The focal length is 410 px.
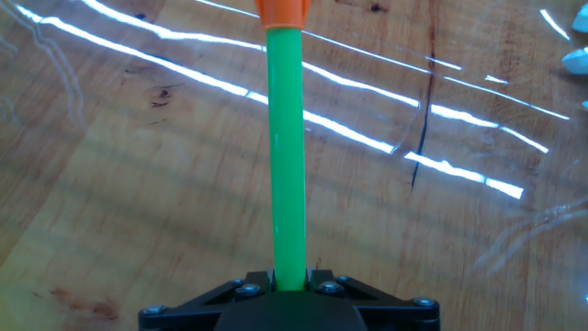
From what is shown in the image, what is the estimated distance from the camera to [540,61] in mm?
419

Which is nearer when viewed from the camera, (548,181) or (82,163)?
(82,163)

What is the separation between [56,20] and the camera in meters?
0.390

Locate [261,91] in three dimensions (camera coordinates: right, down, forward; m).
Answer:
(-0.032, -0.064, 0.378)

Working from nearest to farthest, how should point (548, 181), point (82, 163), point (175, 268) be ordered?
point (175, 268), point (82, 163), point (548, 181)

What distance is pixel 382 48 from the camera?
40.9cm

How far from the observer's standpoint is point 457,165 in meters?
0.364

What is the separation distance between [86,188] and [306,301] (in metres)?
0.271

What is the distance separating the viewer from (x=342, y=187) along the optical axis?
34.7 cm

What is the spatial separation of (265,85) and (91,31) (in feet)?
0.560

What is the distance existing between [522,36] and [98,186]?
1.407 feet

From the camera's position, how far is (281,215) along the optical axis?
14.3cm

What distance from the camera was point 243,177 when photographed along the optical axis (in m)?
0.343

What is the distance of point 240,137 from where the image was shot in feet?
1.174

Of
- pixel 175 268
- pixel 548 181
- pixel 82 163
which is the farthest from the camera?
pixel 548 181

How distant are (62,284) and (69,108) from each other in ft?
0.479

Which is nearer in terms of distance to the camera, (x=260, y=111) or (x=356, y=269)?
(x=356, y=269)

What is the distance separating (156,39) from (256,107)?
0.117 m

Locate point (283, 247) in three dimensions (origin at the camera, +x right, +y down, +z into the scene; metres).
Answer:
(-0.005, 0.030, 0.144)

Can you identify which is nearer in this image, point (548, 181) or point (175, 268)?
point (175, 268)

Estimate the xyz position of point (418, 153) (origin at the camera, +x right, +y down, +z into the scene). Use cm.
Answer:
(10.7, -0.8, 36.6)

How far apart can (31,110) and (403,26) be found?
35.2 centimetres

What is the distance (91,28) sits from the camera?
0.389 m
